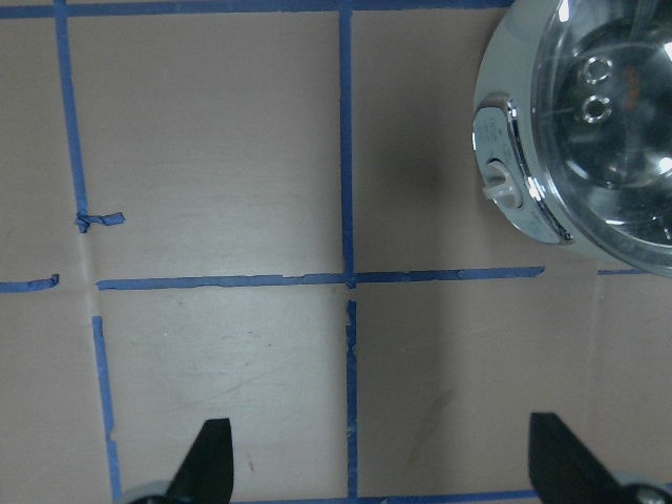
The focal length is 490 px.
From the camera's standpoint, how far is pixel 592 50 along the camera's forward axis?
375 millimetres

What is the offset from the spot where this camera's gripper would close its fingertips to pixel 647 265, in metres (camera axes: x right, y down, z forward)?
(0.191, -0.049, 0.160)

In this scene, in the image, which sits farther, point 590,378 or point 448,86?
point 590,378

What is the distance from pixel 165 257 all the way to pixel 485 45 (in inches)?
13.31

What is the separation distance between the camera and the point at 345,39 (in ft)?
1.35

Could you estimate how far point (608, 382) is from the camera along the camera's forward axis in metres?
0.48

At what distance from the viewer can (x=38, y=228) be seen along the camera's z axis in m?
0.44

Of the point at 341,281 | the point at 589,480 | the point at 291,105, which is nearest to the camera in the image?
the point at 589,480

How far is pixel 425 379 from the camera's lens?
0.47 metres

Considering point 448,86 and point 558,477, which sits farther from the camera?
point 448,86

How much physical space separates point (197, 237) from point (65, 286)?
0.13 metres

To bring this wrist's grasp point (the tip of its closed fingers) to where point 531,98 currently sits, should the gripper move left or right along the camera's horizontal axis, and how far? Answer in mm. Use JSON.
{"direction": "right", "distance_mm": 105}

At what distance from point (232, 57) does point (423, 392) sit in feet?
1.16

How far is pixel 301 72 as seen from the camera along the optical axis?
41.5 cm

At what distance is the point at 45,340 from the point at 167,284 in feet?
0.43

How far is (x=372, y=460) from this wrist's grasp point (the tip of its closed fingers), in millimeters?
364

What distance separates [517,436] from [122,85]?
49.5 cm

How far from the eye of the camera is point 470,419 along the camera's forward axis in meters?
0.48

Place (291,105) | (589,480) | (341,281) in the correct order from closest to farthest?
(589,480), (291,105), (341,281)

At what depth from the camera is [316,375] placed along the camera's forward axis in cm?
47.0

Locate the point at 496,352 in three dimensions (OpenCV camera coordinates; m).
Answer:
(0.150, 0.098, 0.470)

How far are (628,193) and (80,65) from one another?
466mm

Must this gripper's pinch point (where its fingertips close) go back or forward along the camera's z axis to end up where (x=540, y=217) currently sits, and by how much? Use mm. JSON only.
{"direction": "forward", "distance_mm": 175}

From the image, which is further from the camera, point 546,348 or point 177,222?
point 546,348

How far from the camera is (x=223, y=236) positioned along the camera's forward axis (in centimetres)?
44.1

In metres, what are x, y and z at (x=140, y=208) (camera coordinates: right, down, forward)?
(-0.179, -0.038, 0.434)

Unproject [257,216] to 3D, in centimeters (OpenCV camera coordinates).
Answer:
(-7.5, -3.1, 43.8)
